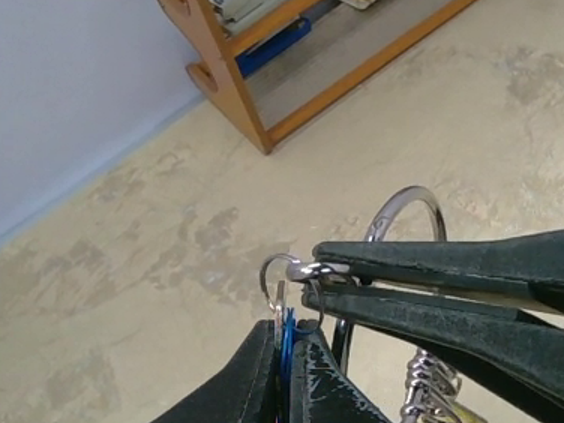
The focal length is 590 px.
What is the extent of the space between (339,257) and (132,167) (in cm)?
68.1

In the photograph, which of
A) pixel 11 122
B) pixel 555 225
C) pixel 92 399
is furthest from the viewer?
pixel 11 122

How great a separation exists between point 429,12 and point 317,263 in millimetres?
720

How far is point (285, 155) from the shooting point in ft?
2.300

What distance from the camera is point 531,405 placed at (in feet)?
0.424

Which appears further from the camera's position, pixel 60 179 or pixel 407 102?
pixel 60 179

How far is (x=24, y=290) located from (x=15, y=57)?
267 millimetres

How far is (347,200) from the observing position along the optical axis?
640 mm

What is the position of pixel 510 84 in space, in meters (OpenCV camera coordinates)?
(0.264, -0.146, 0.660)

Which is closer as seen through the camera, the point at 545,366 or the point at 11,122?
the point at 545,366

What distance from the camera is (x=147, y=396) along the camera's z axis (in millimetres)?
582

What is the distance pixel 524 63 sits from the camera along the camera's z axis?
0.672 meters

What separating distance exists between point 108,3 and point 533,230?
53.3 centimetres

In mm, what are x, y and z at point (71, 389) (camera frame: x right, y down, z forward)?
(-218, 185, 613)

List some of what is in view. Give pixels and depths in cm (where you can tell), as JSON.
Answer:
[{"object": "small silver metal link", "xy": [314, 272], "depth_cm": 12.5}, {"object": "blue plastic-headed key", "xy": [287, 357], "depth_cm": 11.4}, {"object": "thin round silver wire keyring", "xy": [410, 189]}]

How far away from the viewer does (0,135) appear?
2.352ft

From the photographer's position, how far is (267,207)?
0.667 metres

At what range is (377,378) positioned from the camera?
524 millimetres
